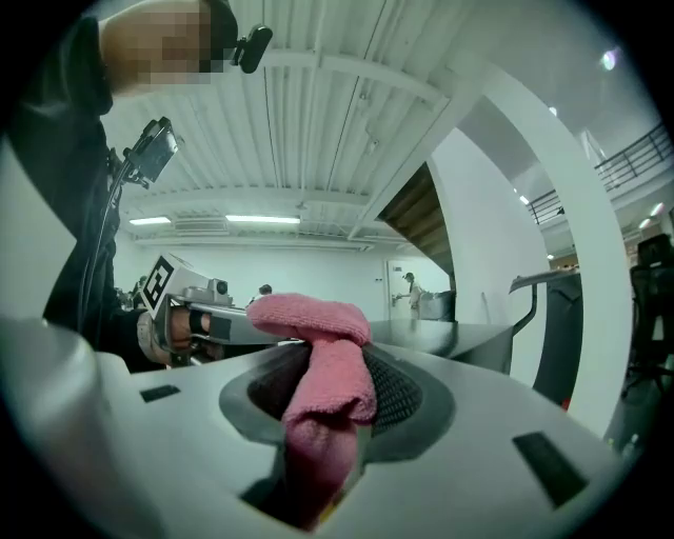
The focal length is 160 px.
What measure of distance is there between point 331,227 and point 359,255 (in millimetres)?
1049

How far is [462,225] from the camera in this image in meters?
1.147

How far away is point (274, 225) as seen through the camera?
3364 mm

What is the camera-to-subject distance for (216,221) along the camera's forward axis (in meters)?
2.681

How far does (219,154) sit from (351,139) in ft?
5.202

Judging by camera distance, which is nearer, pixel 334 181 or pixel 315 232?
pixel 334 181

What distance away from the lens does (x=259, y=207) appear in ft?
8.584

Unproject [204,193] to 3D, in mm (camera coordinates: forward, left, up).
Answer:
(1963, 2047, 1172)

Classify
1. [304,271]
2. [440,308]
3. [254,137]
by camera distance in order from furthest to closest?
1. [304,271]
2. [440,308]
3. [254,137]

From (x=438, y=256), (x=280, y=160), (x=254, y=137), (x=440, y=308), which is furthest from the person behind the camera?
(x=438, y=256)

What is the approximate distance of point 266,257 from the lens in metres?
3.492

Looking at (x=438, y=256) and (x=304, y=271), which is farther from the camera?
(x=304, y=271)

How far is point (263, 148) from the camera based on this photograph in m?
1.515

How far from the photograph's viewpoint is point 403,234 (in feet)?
9.187

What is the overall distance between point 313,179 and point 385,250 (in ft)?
9.227

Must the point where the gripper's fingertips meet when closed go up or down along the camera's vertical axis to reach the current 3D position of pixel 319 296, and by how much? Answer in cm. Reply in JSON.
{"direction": "down", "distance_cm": 60.8}

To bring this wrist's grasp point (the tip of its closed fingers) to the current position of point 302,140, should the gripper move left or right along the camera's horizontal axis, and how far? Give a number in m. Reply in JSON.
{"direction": "left", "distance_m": 0.349}

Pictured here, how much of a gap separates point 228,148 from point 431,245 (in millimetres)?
3389

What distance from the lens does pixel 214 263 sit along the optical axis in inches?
124.02

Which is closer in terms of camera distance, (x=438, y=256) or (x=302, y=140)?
(x=302, y=140)

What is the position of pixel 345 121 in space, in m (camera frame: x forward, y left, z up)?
(1.251, -0.108, 1.446)

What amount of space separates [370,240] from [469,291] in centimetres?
266.0

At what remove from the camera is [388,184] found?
1835mm

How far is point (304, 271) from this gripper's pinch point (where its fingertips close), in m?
3.602

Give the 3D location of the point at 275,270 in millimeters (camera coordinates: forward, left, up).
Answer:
(3491, 1352, -55)

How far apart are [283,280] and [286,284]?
120 millimetres

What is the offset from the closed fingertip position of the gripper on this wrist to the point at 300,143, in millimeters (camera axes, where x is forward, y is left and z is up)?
(1410, 381, 1453)
